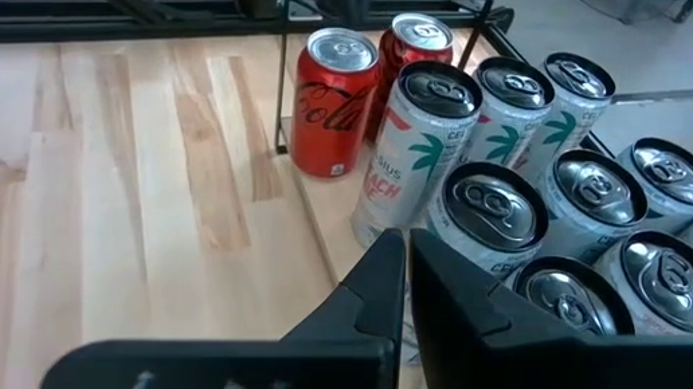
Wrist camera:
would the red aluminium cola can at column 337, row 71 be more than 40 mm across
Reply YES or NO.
YES
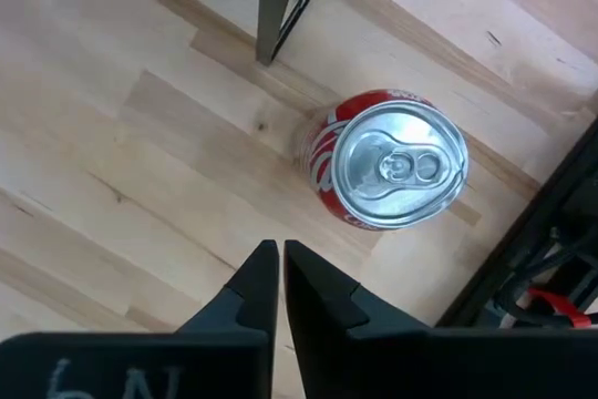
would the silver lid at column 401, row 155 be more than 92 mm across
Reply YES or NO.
NO
